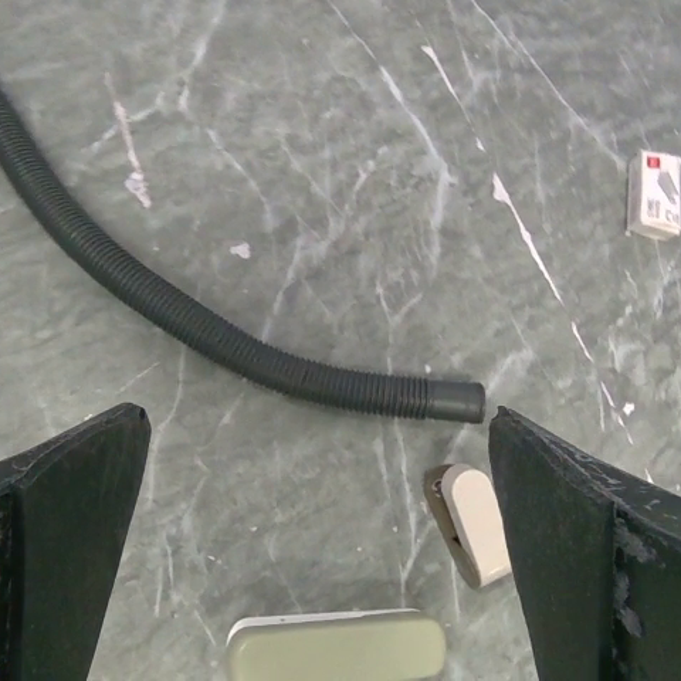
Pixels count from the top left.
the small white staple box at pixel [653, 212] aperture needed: 3 cm.
